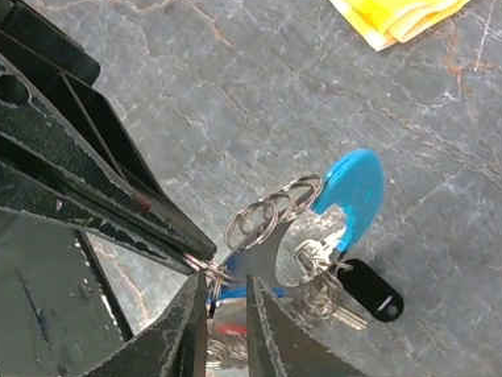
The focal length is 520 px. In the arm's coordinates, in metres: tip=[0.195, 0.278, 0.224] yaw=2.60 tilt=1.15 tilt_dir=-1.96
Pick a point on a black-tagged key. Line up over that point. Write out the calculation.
Black-tagged key: at (360, 280)
Where the gripper would land: (332, 321)
Error right in the picture ~ 0.019 m
Error up in the picture ~ 0.027 m
Picture right, in the arm's axes = (cos(yaw), sin(yaw)) = (cos(2.60), sin(2.60)) = (-0.857, 0.516)
Picture up, in the arm's axes = (-sin(yaw), cos(yaw)) = (-0.516, -0.857)
Move = error right * picture right + error up * picture up = 0.019 * (-0.857, 0.516) + 0.027 * (-0.516, -0.857) = (-0.030, -0.013) m
Target = tip + move = (0.195, 0.278) + (-0.030, -0.013) = (0.165, 0.265) m
Distance to move = sqrt((-0.030)**2 + (-0.013)**2) = 0.033 m
Lined up before the move (within 0.02 m)? 0.033 >= 0.02, so no
